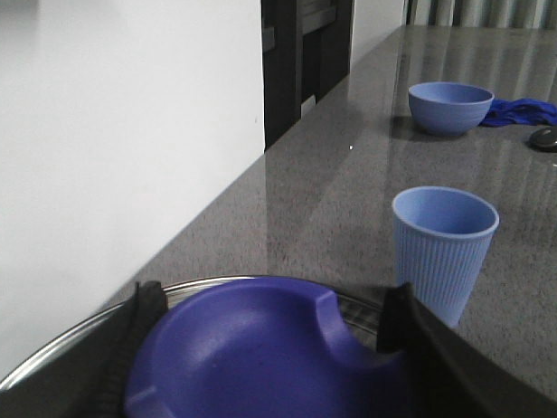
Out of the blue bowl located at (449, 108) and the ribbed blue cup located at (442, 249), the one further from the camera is the blue bowl.
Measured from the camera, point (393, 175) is 668 millimeters away.
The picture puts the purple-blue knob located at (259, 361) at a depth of 104 millimeters.
